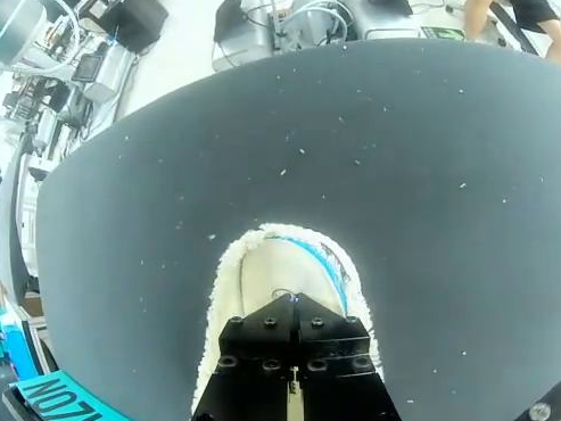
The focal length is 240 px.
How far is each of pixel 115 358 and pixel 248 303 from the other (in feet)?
0.650

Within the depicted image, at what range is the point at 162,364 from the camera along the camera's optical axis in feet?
0.539

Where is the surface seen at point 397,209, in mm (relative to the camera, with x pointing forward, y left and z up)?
(154, -81, 0)

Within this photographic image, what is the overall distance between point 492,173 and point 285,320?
0.635ft

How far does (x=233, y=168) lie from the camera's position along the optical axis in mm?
190

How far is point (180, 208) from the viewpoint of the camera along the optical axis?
194 millimetres

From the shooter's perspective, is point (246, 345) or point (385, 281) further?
point (385, 281)

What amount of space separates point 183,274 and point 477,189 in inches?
9.60

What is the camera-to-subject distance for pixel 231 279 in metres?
0.132

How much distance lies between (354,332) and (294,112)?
0.170 metres

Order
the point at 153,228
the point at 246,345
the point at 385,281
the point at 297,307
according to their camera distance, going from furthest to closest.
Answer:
the point at 153,228 > the point at 385,281 > the point at 297,307 > the point at 246,345

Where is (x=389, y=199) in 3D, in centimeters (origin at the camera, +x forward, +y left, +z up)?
(15.7, -7.7, 0.7)

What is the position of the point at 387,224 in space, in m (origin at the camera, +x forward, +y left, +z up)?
(0.154, -0.073, -0.010)

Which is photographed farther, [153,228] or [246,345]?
[153,228]

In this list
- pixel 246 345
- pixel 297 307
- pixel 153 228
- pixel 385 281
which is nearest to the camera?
pixel 246 345

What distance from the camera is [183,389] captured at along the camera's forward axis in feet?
0.509

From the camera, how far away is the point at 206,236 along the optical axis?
18.3 cm

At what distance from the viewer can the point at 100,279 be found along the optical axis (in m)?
0.202

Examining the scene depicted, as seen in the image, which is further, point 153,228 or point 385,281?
point 153,228

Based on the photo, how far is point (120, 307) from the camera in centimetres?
18.7

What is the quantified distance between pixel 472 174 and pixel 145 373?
1.112 feet

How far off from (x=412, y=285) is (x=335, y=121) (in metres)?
0.136

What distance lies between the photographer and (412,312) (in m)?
0.136
